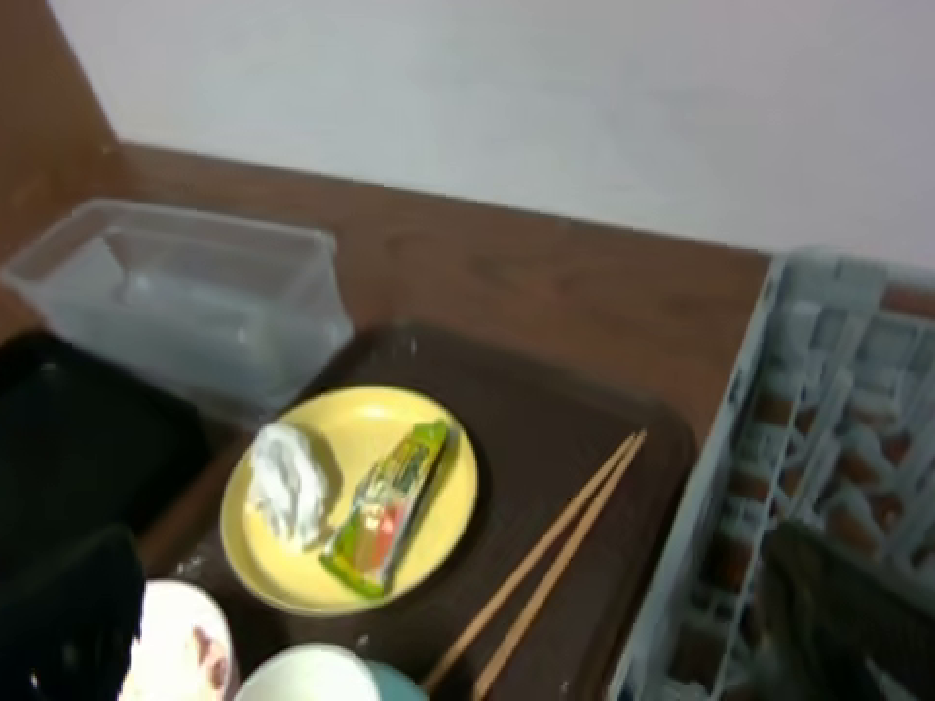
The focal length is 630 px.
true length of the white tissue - 3.4 inches
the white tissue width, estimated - 2.2 inches
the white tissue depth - 18.1 inches
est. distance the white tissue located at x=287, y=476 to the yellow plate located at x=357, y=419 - 3.1 inches
